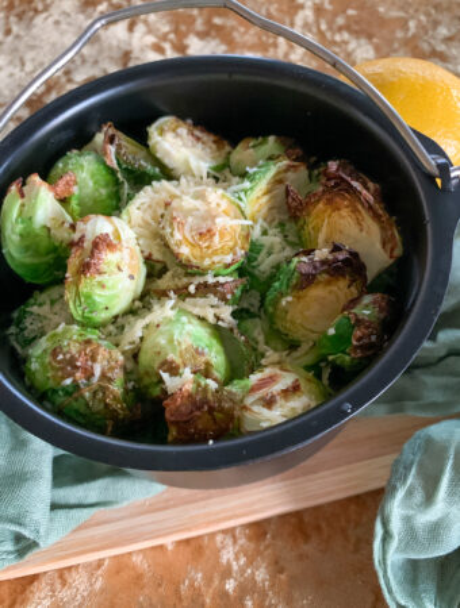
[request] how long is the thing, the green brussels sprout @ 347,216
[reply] Roughly 0.043 metres.
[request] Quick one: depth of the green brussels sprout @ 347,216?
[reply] I'd say 0.370 metres.
